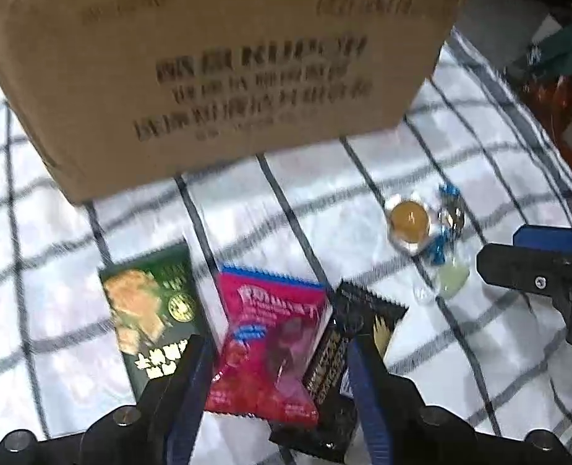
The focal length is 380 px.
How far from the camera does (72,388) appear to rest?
165mm

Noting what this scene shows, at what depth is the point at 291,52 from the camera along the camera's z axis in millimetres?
165

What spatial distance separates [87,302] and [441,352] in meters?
0.204

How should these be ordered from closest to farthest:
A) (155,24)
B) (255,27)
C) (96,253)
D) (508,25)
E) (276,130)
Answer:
(155,24) → (255,27) → (96,253) → (276,130) → (508,25)

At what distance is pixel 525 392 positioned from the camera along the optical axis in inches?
7.70

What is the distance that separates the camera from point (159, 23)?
12.4 centimetres

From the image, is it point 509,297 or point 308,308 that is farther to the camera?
point 509,297

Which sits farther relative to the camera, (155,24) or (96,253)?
(96,253)

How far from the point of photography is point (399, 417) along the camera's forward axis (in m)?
0.079

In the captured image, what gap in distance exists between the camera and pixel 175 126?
0.599ft

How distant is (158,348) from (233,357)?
0.041 meters

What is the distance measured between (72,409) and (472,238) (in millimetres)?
267

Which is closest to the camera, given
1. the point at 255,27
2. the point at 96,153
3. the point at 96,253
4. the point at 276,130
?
the point at 255,27

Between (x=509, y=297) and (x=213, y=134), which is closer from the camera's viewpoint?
(x=213, y=134)

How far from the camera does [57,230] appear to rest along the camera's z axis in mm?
200

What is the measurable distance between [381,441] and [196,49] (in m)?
0.153

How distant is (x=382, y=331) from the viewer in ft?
0.635

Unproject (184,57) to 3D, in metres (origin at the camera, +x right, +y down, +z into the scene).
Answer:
(-0.042, -0.074, 0.144)

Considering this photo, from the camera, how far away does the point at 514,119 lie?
30.7 cm

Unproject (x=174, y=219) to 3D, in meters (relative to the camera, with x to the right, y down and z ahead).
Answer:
(-0.065, -0.008, 0.215)

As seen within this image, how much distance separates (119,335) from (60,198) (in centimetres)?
10.1

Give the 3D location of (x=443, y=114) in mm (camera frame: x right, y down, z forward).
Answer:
(132, -100, 290)

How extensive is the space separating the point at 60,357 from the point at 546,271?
0.232 meters
